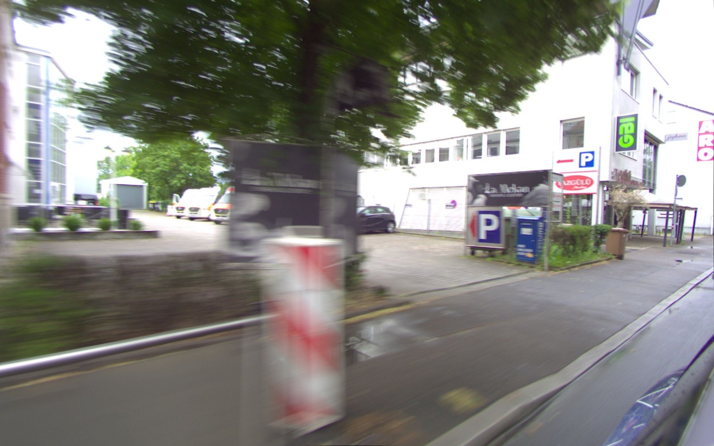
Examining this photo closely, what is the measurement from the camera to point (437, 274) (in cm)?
840

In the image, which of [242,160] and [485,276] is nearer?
[242,160]

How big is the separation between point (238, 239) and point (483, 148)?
21.9 m

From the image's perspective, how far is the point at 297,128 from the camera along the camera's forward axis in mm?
4874

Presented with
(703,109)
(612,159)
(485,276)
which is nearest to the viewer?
(485,276)

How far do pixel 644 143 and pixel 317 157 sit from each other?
82.5 ft

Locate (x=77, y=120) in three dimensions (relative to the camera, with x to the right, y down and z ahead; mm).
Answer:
(-3519, -1215, 4722)

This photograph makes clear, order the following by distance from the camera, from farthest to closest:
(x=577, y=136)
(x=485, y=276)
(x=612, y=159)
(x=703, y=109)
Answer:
(x=703, y=109) > (x=577, y=136) > (x=612, y=159) > (x=485, y=276)

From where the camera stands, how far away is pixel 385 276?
7.95 metres

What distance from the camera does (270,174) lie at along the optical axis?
4.63 m

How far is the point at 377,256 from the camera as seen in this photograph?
36.3 feet

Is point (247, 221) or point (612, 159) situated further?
point (612, 159)

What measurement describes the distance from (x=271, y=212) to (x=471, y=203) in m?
8.16

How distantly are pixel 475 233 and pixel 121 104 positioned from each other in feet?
32.1

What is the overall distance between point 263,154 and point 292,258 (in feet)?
4.31

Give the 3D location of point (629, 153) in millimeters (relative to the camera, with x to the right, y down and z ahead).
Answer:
(15148, -3426, 20158)

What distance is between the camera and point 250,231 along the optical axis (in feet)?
15.2

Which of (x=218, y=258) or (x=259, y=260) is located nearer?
(x=218, y=258)

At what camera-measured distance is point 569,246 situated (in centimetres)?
1053

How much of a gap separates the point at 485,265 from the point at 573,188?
6727 millimetres

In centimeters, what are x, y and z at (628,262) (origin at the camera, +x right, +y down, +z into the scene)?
(854, 131, 1141)

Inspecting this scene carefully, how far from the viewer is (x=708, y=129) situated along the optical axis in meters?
33.4

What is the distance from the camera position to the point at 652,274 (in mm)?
9405
